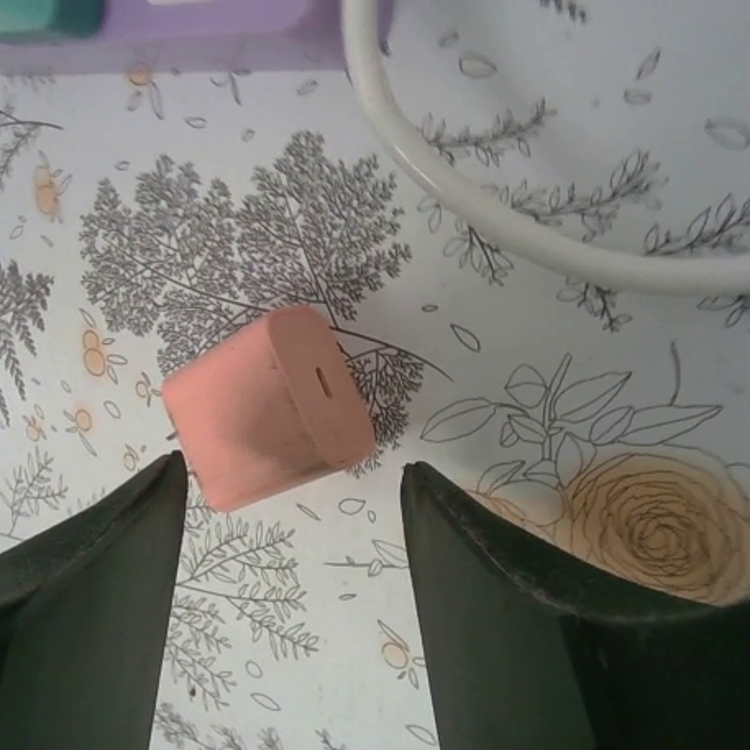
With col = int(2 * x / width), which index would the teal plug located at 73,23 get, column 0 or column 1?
column 0

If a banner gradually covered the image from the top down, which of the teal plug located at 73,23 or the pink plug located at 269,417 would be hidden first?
the teal plug

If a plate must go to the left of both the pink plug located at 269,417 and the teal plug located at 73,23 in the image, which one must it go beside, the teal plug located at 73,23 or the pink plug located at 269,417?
the teal plug

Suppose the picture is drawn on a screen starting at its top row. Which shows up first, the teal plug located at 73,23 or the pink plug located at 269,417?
the teal plug

